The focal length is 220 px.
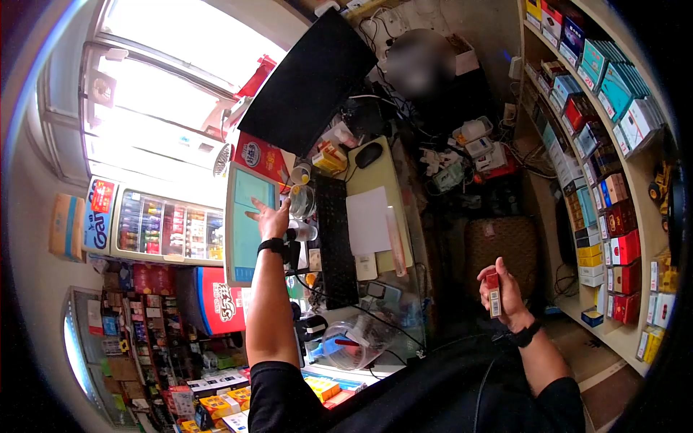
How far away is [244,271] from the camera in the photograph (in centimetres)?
56.0

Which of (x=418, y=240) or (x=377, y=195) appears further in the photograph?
(x=418, y=240)

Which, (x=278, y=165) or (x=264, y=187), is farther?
(x=278, y=165)

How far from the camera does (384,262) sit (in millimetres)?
693

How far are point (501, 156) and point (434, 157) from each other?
38.8 centimetres

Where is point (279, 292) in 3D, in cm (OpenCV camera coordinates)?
(-13.0, 14.7, 39.8)

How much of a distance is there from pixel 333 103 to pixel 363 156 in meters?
0.259

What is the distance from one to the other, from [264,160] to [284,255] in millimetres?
457

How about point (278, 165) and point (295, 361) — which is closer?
point (295, 361)

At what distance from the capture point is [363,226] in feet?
2.449

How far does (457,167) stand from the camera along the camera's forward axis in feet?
3.427

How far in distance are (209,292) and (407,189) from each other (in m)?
2.020

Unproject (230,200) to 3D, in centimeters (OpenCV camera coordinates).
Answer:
(-33.8, -4.4, 58.0)

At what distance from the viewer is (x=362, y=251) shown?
28.92 inches

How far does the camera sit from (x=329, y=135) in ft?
2.690

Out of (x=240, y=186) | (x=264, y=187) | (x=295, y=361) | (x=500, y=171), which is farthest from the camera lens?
(x=500, y=171)

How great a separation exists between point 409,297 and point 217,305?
6.236 ft

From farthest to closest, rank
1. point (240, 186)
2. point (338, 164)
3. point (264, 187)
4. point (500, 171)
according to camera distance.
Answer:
point (500, 171)
point (338, 164)
point (264, 187)
point (240, 186)

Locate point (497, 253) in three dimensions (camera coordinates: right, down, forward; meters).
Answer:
(0.700, 0.173, 0.846)

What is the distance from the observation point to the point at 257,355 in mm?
295

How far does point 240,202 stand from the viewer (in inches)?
24.39

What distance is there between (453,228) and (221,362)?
3205 millimetres

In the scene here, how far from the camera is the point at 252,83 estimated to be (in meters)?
0.766
